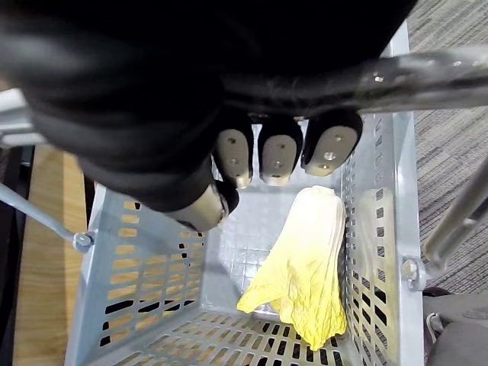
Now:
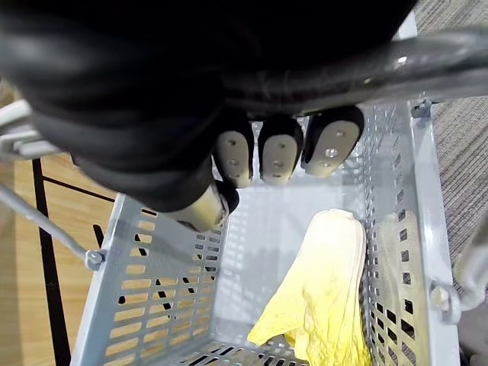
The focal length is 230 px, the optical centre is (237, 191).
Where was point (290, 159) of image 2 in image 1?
on the gripper
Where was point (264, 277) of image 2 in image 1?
[254, 233]
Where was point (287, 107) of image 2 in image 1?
on the gripper
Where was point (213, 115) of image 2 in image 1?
on the gripper
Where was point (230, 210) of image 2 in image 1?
on the gripper
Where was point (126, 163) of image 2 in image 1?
on the gripper
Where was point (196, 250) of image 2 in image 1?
hidden
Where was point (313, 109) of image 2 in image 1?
on the gripper
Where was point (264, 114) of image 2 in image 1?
on the gripper
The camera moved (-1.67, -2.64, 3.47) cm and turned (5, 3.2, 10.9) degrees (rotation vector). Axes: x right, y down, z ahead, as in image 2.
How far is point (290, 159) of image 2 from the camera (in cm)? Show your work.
Same point in image 1: it moves with the camera, so can't triangulate
Estimated depth ~ 8.9 cm
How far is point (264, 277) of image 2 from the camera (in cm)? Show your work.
Same point in image 1: (254, 233)
Lens distortion: small
With the camera's turn undone = (254, 233) rotated by (-5, -3.2, -10.9) degrees = (251, 251)
Disparity in y = 251 - 277 = -26 px
Pixels from centre = 251 - 191 = 60 px
Depth = (focal length * move down - pixels from centre * move ahead) / disparity = (230 * (-2.64) - 60 * 3.47) / (-26) = (-607.2 - 208.2) / (-26) = -815.4 / (-26) = 31.4 cm
